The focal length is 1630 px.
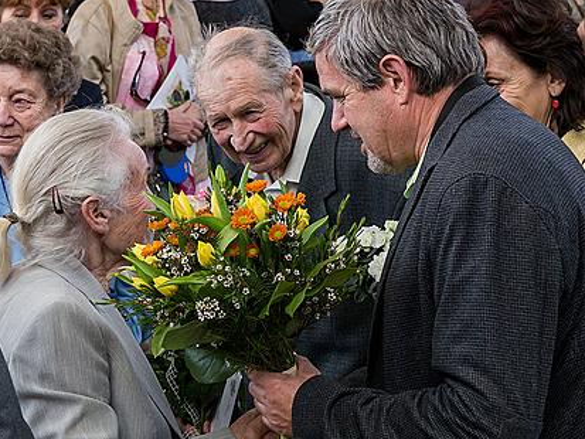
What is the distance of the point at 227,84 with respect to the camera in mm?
3978

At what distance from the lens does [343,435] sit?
268cm

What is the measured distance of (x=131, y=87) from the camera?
234 inches

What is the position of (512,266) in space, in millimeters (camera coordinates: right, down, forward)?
(341, 74, 2550)

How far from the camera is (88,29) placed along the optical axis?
19.5 ft

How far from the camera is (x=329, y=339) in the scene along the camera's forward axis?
3.69 m

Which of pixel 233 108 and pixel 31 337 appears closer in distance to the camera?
pixel 31 337

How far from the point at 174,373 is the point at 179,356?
0.23 feet

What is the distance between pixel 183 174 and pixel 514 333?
3.42 meters

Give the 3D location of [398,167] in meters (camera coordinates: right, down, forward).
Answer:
(0.19, -0.09, 2.89)

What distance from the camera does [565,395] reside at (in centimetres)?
266

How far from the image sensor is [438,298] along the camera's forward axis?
261 cm

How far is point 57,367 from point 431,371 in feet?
2.18

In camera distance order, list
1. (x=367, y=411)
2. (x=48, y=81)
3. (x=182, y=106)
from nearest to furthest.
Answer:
(x=367, y=411) < (x=48, y=81) < (x=182, y=106)

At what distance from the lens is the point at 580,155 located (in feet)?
12.1

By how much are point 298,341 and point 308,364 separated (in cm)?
81

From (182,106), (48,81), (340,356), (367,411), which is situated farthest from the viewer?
(182,106)

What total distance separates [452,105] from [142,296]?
2.12 feet

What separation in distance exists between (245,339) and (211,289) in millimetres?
135

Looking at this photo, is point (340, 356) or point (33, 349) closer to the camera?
point (33, 349)

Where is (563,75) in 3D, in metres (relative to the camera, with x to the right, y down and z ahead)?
(0.61, -0.32, 3.73)

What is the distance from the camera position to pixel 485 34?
12.2ft

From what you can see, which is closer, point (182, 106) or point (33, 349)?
point (33, 349)
